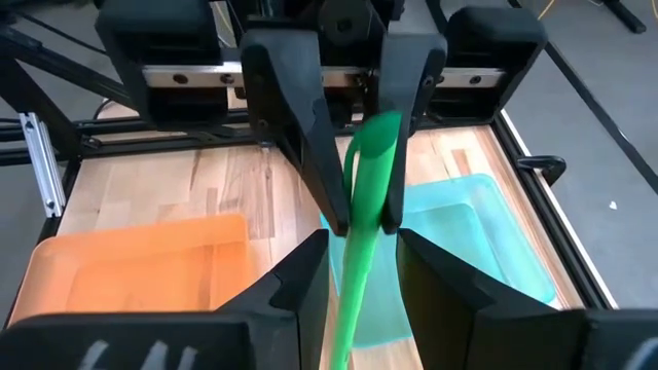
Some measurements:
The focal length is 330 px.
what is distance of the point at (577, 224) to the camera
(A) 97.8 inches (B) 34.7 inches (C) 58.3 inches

C

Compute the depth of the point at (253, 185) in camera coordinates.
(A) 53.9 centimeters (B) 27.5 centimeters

A

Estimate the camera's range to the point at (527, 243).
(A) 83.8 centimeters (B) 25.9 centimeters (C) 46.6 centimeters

C

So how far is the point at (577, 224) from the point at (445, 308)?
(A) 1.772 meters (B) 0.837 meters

A

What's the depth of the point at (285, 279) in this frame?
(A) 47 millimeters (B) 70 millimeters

B

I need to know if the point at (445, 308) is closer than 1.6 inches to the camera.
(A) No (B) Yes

A

